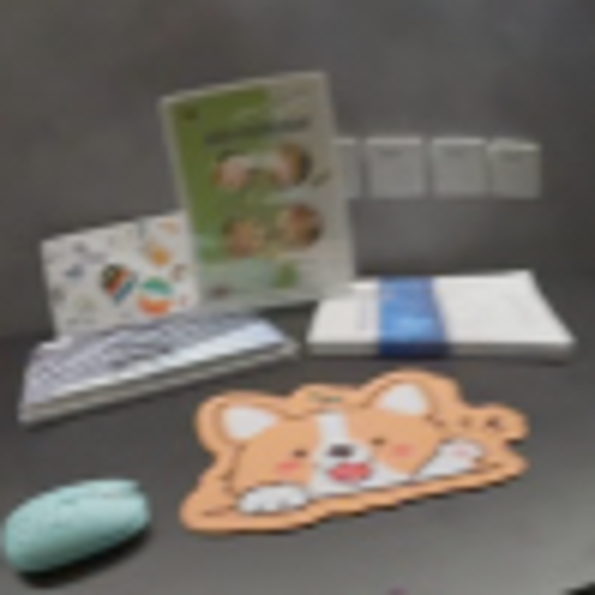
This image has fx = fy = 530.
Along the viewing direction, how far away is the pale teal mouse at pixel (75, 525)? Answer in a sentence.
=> The range from the camera to the pale teal mouse at pixel (75, 525) is 28.3 cm.
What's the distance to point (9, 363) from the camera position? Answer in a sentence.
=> As far as I can tell, point (9, 363) is 65.3 cm from the camera.
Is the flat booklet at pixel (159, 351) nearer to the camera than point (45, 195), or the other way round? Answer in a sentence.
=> In the comparison between point (45, 195) and the flat booklet at pixel (159, 351), the closer to the camera is the flat booklet at pixel (159, 351).
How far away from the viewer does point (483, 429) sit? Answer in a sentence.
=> The z-distance from the camera to point (483, 429) is 40.7 cm.
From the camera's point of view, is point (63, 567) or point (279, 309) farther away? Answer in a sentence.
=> Checking point (279, 309) against point (63, 567), the farther from the camera turns out to be point (279, 309).
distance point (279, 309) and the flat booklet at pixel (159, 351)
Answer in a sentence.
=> The direct distance between point (279, 309) and the flat booklet at pixel (159, 351) works out to 20.1 cm.
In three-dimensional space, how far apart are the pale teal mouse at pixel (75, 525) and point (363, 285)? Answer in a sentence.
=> The segment joining the pale teal mouse at pixel (75, 525) and point (363, 285) has a length of 54.8 cm.
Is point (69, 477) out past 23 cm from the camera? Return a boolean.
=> true
